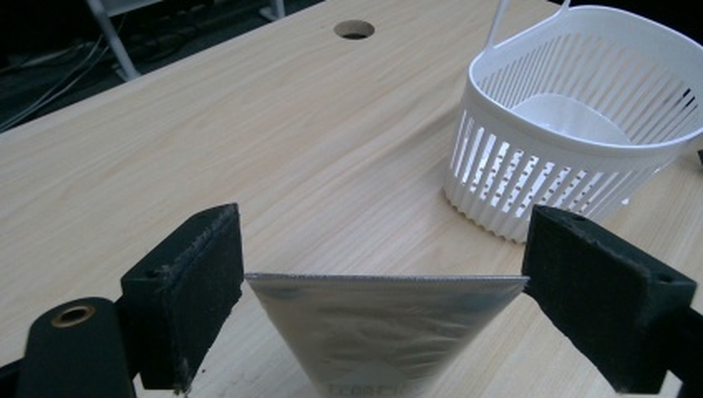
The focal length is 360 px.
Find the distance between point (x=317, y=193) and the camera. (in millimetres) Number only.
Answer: 277
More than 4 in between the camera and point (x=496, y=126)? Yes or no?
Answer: yes
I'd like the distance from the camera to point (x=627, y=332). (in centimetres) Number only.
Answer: 6.7
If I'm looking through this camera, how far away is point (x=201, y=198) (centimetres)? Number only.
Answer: 27.3
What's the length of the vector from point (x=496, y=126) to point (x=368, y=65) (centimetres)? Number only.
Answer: 23.2
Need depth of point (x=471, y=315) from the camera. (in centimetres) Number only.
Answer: 7.3
